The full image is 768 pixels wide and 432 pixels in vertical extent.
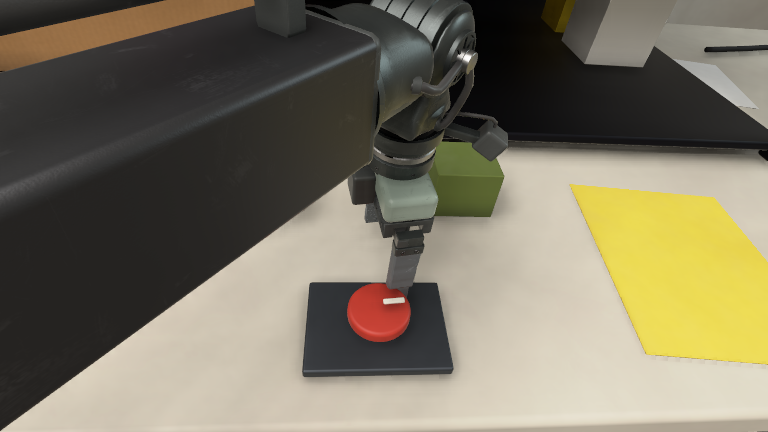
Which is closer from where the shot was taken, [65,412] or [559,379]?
[65,412]

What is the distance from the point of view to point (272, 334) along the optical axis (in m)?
0.443

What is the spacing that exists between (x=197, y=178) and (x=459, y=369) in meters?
0.360

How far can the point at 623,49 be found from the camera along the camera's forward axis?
0.915m

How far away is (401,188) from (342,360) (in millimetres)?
183

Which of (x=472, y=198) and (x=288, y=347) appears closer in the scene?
(x=288, y=347)

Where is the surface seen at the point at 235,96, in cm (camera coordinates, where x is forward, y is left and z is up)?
(15.0, 5.3, 4.3)

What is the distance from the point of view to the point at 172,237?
0.151 m

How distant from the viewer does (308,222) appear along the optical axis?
570mm

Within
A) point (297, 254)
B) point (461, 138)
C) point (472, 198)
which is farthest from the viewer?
point (472, 198)

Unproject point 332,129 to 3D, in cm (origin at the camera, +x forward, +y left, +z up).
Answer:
(20.3, 2.5, 4.2)

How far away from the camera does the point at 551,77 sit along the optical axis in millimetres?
896

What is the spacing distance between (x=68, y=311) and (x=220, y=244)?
56 millimetres

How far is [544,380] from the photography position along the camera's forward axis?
0.430 metres

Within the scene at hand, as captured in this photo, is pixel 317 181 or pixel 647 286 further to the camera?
pixel 647 286

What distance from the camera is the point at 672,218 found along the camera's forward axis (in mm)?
637

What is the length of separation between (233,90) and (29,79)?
0.068 metres

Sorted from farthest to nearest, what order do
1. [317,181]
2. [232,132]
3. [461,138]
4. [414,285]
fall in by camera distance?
[414,285] → [461,138] → [317,181] → [232,132]

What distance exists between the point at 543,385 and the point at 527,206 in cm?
28.3

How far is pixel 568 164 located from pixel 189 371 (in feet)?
2.112

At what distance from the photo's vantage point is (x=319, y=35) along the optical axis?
0.196 m

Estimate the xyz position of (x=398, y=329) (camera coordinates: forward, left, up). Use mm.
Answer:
(407, -14, -110)

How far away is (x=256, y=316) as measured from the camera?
457 mm
